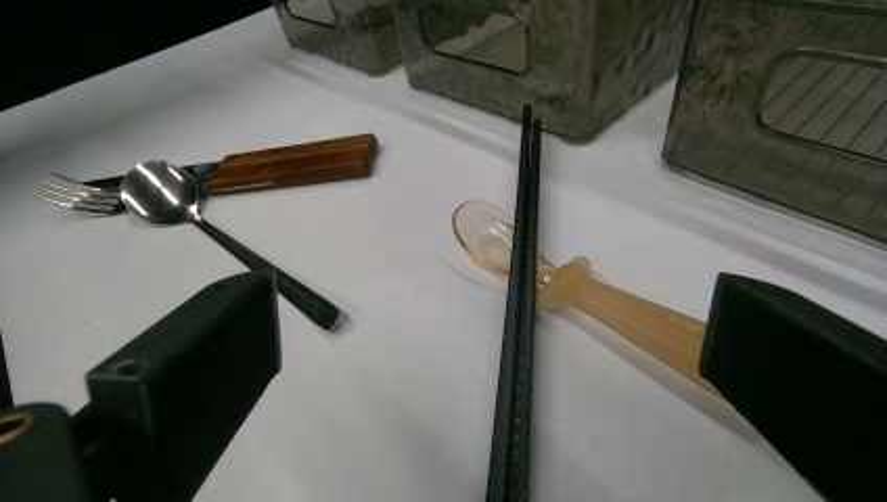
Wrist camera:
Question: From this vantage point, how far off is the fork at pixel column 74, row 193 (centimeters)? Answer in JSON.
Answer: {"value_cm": 27.8}

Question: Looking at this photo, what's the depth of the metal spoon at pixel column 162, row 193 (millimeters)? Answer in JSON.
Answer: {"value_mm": 254}

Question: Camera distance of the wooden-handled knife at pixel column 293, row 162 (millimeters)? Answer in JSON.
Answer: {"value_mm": 261}

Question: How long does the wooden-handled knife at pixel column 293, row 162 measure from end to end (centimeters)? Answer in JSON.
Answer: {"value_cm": 11.0}

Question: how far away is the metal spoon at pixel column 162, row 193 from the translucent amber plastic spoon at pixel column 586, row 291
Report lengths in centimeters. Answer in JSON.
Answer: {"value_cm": 23.3}

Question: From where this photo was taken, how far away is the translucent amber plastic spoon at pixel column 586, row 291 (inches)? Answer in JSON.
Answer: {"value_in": 6.4}

